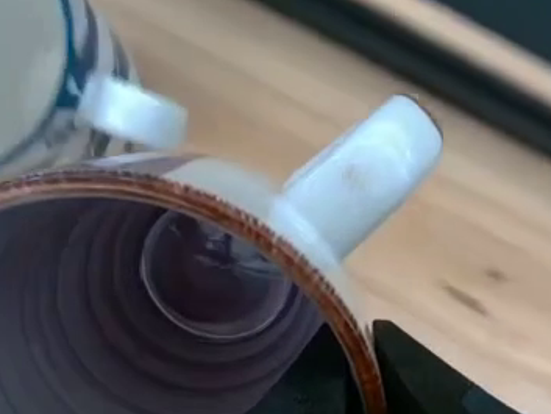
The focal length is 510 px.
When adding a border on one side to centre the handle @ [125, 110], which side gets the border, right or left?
left
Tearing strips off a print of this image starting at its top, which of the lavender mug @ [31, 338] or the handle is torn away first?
the handle
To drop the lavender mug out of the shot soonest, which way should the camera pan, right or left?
right
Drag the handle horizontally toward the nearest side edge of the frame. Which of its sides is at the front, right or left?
left
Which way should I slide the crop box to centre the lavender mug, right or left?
left
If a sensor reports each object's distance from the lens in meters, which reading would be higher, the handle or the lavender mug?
the handle
